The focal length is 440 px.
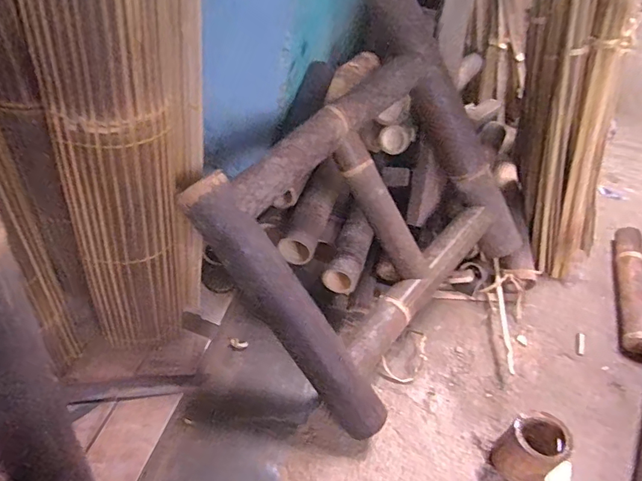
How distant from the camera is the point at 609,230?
126.3 cm

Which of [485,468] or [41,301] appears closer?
[41,301]

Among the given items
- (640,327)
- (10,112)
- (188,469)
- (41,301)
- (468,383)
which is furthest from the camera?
(640,327)

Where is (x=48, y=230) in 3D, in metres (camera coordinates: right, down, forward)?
(-0.405, -0.014, 0.623)

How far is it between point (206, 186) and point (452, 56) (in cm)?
74.3

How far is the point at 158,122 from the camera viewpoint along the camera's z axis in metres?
0.526

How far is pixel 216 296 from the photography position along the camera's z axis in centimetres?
82.3

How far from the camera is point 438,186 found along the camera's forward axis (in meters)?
1.004

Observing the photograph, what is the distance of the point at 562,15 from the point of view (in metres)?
0.845

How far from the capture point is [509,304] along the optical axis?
3.376ft

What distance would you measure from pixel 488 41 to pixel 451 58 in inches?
14.73

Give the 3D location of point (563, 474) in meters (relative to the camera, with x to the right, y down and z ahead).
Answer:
(0.425, 0.417, 0.803)

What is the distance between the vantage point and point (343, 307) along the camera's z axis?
0.963 metres

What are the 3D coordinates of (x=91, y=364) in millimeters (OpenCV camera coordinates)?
(-393, 211, 710)

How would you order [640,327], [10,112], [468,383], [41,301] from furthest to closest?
[640,327] → [468,383] → [41,301] → [10,112]

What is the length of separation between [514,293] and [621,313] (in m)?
0.235

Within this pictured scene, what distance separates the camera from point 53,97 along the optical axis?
46.8 centimetres

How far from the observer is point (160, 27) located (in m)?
0.483

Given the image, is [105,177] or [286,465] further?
[286,465]

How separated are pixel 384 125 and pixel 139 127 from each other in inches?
23.79

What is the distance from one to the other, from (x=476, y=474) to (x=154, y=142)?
2.450ft

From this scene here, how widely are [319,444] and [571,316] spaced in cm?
66.8

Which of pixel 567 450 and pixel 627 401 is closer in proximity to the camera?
pixel 567 450
